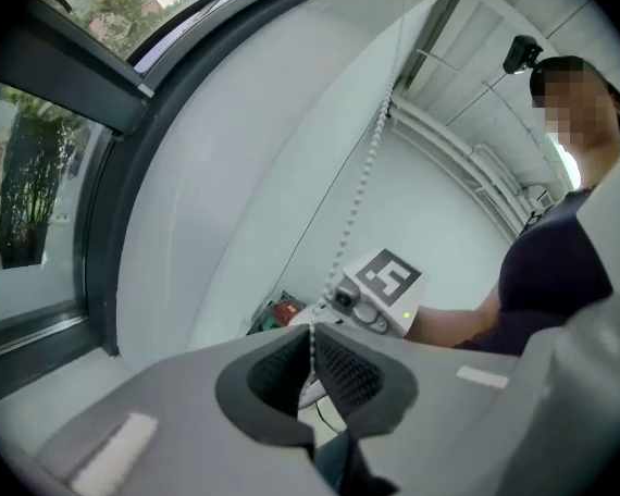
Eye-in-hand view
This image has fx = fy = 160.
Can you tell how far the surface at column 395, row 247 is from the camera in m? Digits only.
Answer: 1.68
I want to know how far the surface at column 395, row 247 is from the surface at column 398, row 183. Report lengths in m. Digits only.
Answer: 0.70
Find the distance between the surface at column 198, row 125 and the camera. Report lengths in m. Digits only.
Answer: 0.19
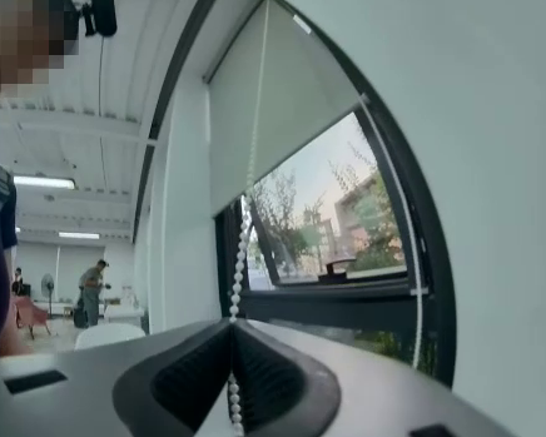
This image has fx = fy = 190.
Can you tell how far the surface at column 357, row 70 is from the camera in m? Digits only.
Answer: 0.36
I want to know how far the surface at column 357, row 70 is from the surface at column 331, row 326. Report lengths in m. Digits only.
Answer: 0.59
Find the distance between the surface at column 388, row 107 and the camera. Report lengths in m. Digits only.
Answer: 0.32
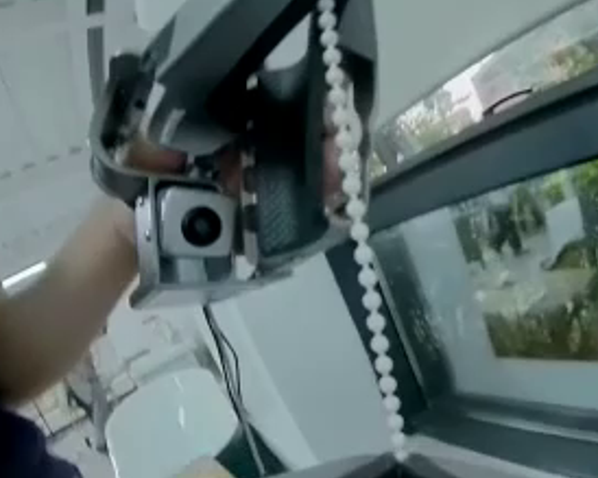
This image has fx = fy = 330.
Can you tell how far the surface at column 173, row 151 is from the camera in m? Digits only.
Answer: 0.15
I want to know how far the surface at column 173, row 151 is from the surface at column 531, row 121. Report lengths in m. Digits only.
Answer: 0.40
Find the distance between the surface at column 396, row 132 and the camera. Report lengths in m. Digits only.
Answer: 0.81
